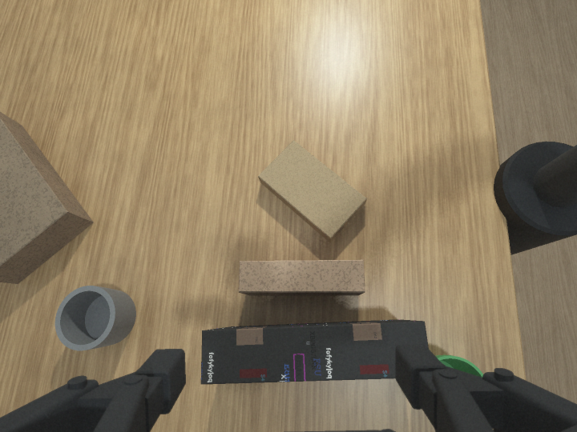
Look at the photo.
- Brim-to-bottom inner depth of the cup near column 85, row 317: 3.1 centimeters
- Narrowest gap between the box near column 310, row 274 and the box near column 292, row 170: 2.4 centimeters
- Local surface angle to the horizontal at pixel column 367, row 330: 0°
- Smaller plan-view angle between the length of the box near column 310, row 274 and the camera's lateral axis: 0°
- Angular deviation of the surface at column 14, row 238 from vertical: 90°
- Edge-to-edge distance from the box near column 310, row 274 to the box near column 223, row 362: 2.2 centimeters
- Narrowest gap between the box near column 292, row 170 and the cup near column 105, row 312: 16.7 centimeters
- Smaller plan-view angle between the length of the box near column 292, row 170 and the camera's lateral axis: 43°
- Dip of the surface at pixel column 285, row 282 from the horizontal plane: 0°
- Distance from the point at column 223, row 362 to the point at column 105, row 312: 16.0 centimeters
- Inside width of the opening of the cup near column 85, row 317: 4.4 centimeters
